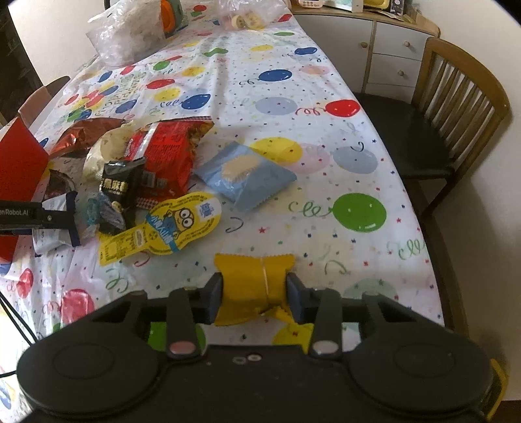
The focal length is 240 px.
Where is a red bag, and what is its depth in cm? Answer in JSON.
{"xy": [167, 143], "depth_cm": 22.1}
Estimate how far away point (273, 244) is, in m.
0.19
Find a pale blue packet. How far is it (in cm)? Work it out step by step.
Location: (239, 173)
Edges: (227, 197), (260, 155)
Size in the image = sqrt((260 - 227)^2 + (197 - 155)^2) = 53 px
True size ≈ 4.7 cm
Distance from the camera = focal length * true size / size in the image = 240 * 4.7 / 53 = 21.3 cm
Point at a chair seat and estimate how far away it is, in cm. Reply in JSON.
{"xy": [416, 149], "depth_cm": 65.4}
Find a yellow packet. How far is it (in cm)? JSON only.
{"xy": [176, 222], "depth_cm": 19.7}
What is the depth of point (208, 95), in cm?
31.2
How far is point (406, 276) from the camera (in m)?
0.16
